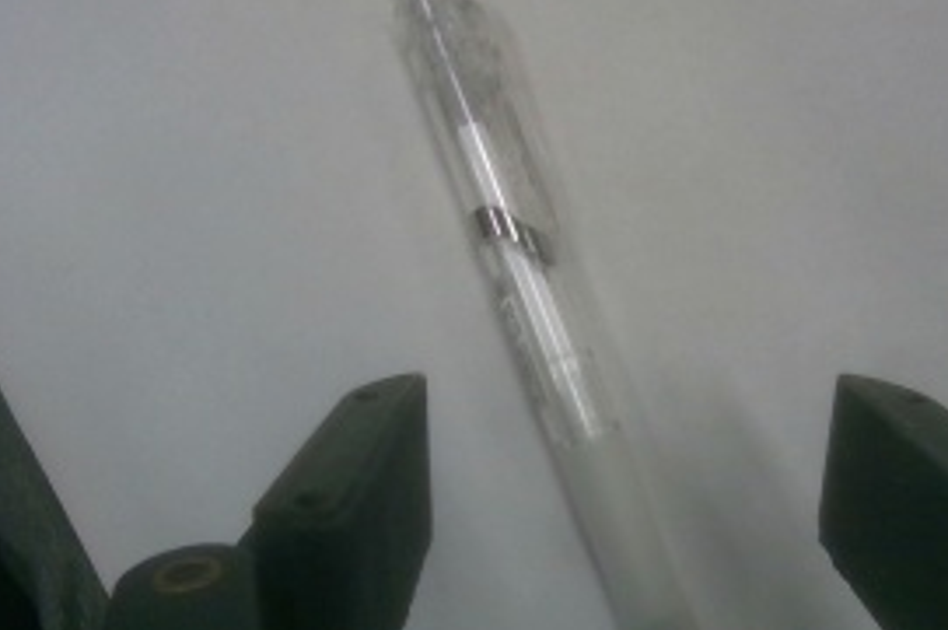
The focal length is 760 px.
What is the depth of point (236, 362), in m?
0.14
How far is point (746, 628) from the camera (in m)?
0.13
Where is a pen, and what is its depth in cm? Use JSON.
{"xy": [463, 82], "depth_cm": 14.3}
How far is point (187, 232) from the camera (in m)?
0.14
